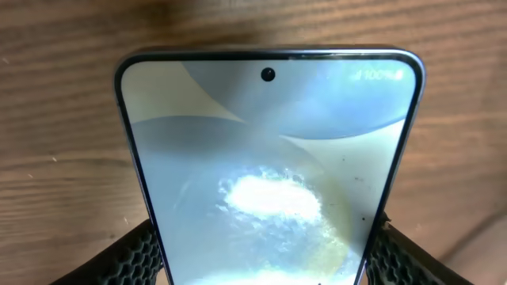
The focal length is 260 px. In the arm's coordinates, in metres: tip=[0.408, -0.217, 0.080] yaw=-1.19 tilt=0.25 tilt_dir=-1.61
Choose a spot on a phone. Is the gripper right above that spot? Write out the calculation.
Phone: pixel (266, 130)
Where the gripper would land: (251, 234)
Gap right in the picture ~ 0.003 m
Gap up in the picture ~ 0.047 m
Picture right, in the arm's axes = (cos(yaw), sin(yaw)) = (cos(-1.19), sin(-1.19)) = (0.372, -0.928)
Picture up, in the arm's axes = (-sin(yaw), cos(yaw)) = (0.928, 0.372)
Move = gap right * picture right + gap up * picture up = 0.003 * (0.372, -0.928) + 0.047 * (0.928, 0.372) = (0.045, 0.015) m
Target = tip + move = (0.408, -0.217) + (0.045, 0.015) = (0.453, -0.202) m
Distance to move = sqrt(0.045**2 + 0.015**2) = 0.047 m
Lined up (within 0.02 m)? 0.047 >= 0.02, so no
